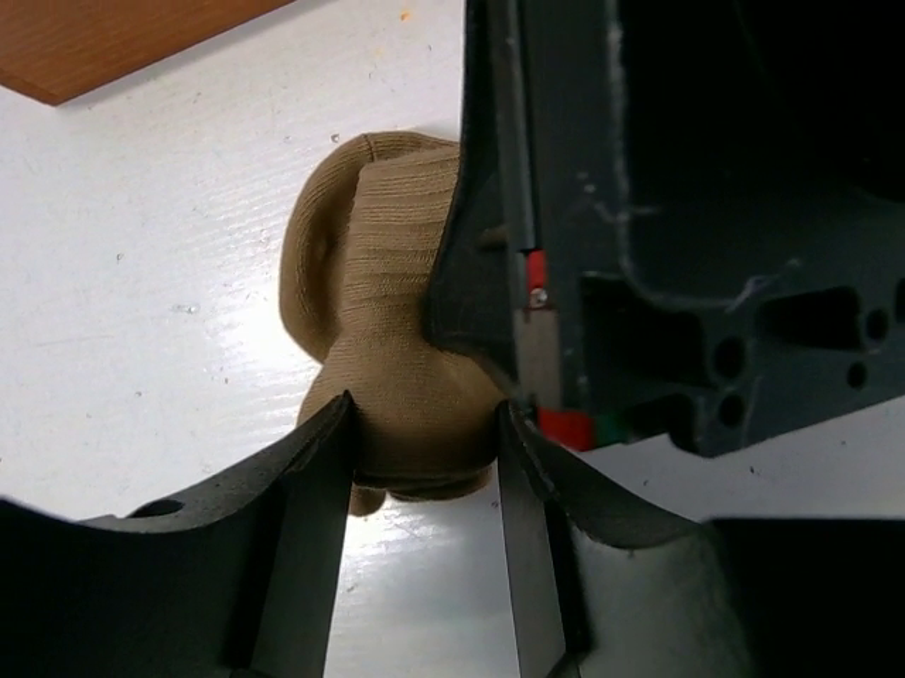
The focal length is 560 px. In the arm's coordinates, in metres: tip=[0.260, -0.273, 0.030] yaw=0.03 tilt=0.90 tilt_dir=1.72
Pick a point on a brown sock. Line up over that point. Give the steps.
Brown sock: at (369, 218)
Where the gripper would land: (428, 408)
Gap right in the picture ≈ -0.012 m
Gap up in the picture ≈ 0.048 m
Picture right, in the arm's axes = (cos(yaw), sin(yaw)) = (cos(0.03), sin(0.03)) = (1.000, 0.030)
Picture up, in the arm's axes = (-sin(yaw), cos(yaw)) = (-0.030, 1.000)
Move = gap right × picture right + gap up × picture up = -0.012 × (1.000, 0.030) + 0.048 × (-0.030, 1.000) = (-0.013, 0.048) m
New position = tip + move = (0.260, -0.273) + (-0.013, 0.048) = (0.247, -0.225) m
Distance to move = √((-0.013)² + 0.048²) = 0.050 m
Already lined up (within 0.02 m)? 0.050 ≥ 0.02, so no
